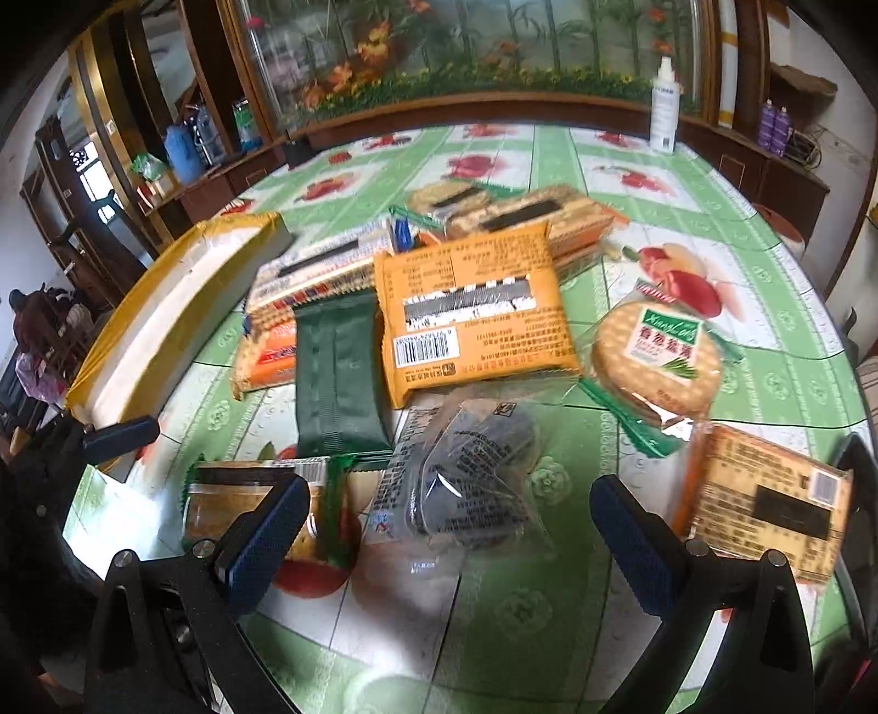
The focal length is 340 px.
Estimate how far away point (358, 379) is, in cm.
15.9
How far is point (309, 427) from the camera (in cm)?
15.4
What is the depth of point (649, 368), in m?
0.14
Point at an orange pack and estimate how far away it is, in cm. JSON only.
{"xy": [473, 308], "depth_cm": 14.9}
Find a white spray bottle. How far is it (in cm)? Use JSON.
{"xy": [663, 132], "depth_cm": 33.5}
